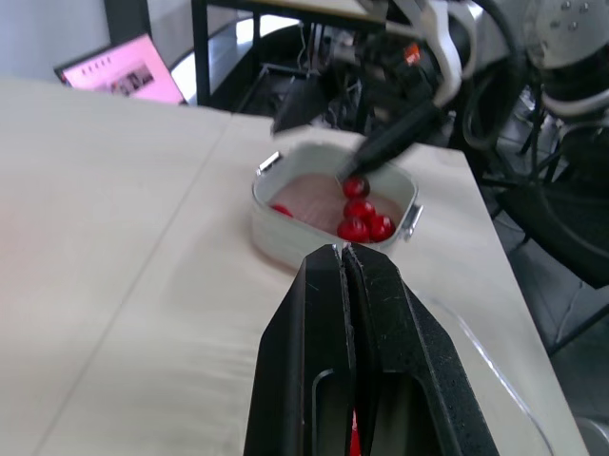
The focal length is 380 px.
Question: Is the spot at column 236, row 243 located more distant from the camera compared to the spot at column 376, row 269?
1) Yes 2) No
Answer: 1

Question: Is the spot at column 350, row 245 located more distant from the camera compared to the colander at column 314, row 195?
1) No 2) Yes
Answer: 1

Question: Is the spot at column 347, row 194 located more distant from the camera compared to the spot at column 217, row 148?
1) No 2) Yes
Answer: 1

Question: Is the spot at column 144, row 65 located more distant from the camera compared to the spot at column 449, row 151?
1) Yes 2) No
Answer: 1

Question: How far is the spot at column 217, row 148 from the colander at column 314, row 195?
1) 18cm 2) 9cm
Answer: 1

Question: For the log: distance between the spot at column 236, row 243 and the spot at column 350, row 245?
1) 32cm 2) 11cm 3) 6cm 4) 18cm
Answer: 1

Question: What's the as-the-crow-flies distance from the spot at column 376, row 269 to the spot at column 347, row 194?
1) 17cm 2) 8cm 3) 35cm 4) 4cm
Answer: 3

